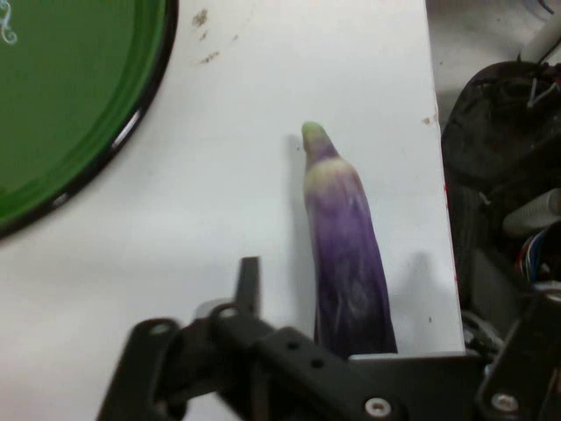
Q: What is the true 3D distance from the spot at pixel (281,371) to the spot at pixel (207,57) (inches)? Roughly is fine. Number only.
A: 6
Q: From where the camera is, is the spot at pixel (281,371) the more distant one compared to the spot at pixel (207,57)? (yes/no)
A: no
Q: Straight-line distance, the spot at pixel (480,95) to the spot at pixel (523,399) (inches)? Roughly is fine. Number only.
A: 26
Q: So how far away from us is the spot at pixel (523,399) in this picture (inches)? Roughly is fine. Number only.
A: 4
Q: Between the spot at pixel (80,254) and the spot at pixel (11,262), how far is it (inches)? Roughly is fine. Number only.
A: 1
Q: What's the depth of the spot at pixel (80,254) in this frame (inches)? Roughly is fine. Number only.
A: 9
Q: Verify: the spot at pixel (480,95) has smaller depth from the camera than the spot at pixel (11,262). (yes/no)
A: no
